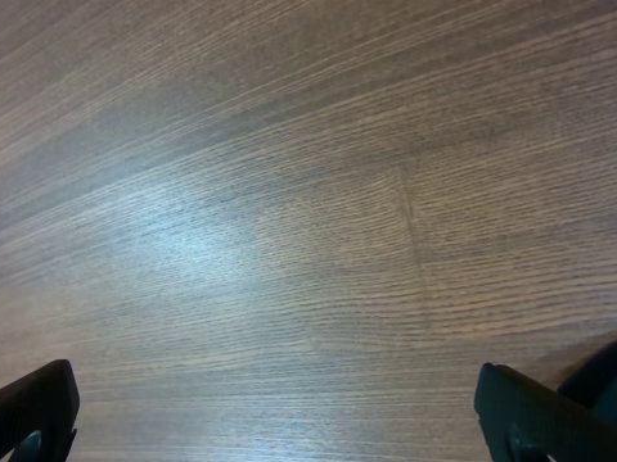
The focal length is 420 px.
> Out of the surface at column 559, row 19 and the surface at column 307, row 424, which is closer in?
The surface at column 559, row 19.
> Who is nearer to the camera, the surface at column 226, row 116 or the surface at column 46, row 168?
The surface at column 226, row 116.
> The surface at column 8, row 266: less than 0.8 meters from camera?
Yes.
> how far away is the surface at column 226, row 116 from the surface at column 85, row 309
0.204 meters.
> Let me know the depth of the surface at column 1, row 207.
0.357 meters.
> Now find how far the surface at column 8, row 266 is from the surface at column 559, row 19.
0.445 meters.
